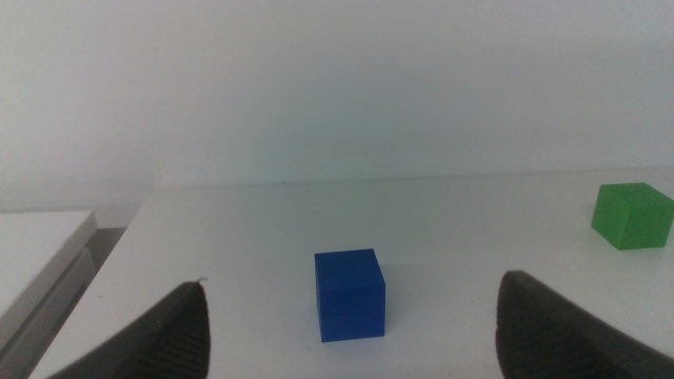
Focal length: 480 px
Which of the point at [477, 324] or the point at [156, 342] is the shorter distance from the camera?
point at [156, 342]
Which of the point at [290, 255] or the point at [223, 94] is the shorter distance from the camera?
point at [290, 255]
Which of the point at [524, 355] or the point at [266, 23] is the shorter distance from the camera?
point at [524, 355]
Please report the distance between the lens and the point at [171, 131]. [m]
0.605
Roughly how far is the point at [524, 355] from the point at [223, 94] in the actual scene (m)?
0.541
Report the point-to-point distance between the point at [477, 324] and the point at [171, 131]. [m]
0.434
What's the as-the-crow-flies distance from the point at [156, 342] to the point at [290, 255] (m)?
0.398
